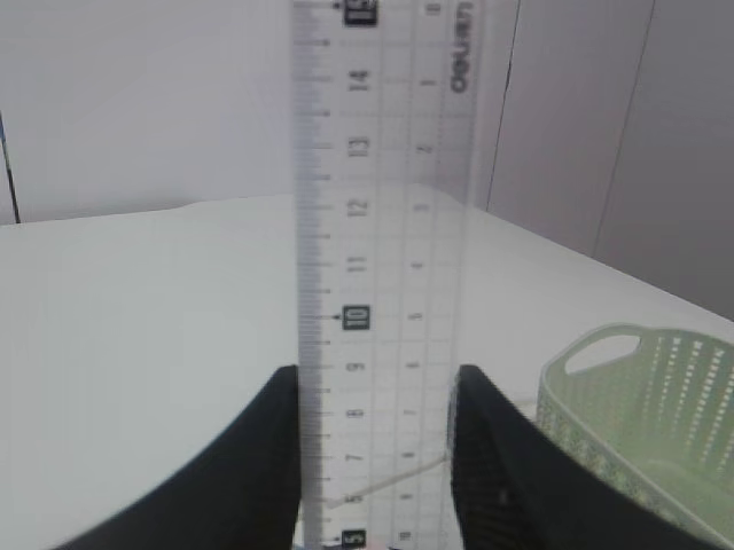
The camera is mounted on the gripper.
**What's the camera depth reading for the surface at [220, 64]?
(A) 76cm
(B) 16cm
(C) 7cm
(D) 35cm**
(A) 76cm

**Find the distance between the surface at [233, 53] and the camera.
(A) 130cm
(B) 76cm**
(B) 76cm

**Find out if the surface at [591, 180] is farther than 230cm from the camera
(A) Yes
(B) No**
(B) No

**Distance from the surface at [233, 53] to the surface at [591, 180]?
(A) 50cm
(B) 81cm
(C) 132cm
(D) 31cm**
(B) 81cm

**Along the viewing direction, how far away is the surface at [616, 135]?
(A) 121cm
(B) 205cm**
(A) 121cm

